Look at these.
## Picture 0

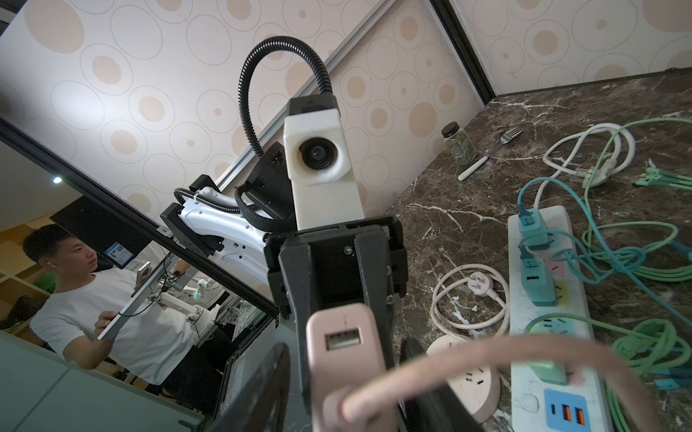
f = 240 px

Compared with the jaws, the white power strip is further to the right in the image.
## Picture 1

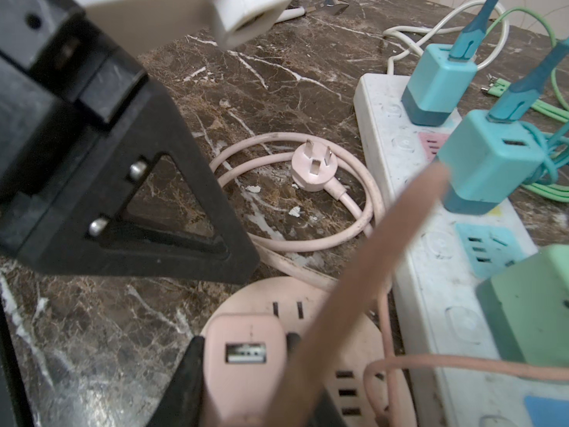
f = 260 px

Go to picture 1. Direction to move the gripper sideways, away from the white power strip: left.
